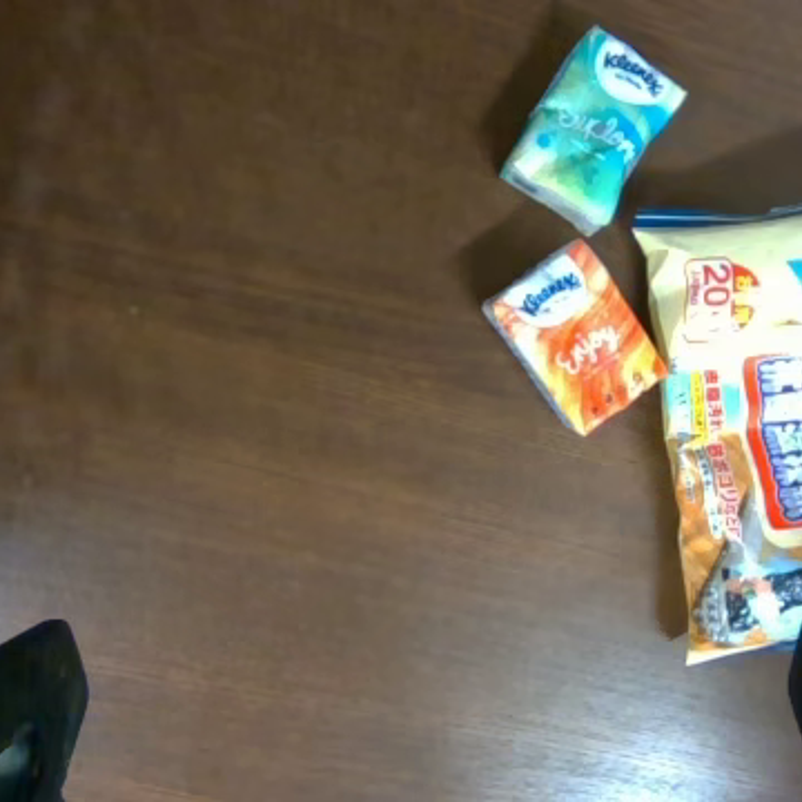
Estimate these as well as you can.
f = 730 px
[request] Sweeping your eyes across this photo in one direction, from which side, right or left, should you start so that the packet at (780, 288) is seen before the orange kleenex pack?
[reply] Right.
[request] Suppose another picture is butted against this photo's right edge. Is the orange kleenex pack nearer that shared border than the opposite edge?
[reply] Yes.
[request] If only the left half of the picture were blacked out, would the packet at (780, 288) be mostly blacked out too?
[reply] No.
